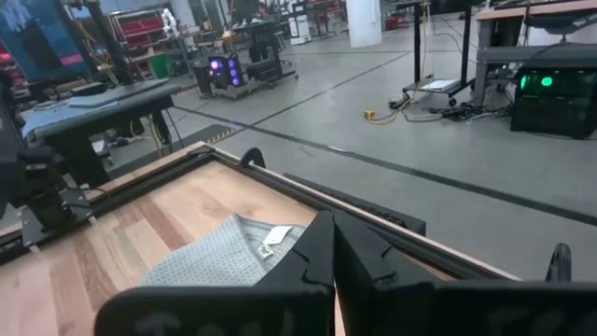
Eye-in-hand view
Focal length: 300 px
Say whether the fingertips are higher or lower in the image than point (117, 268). Higher
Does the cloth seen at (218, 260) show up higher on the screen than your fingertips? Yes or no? No
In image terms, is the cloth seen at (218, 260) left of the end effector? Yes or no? Yes
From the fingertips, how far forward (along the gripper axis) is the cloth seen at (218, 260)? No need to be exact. Approximately 0.28 m
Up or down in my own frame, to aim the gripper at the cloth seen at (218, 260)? Down
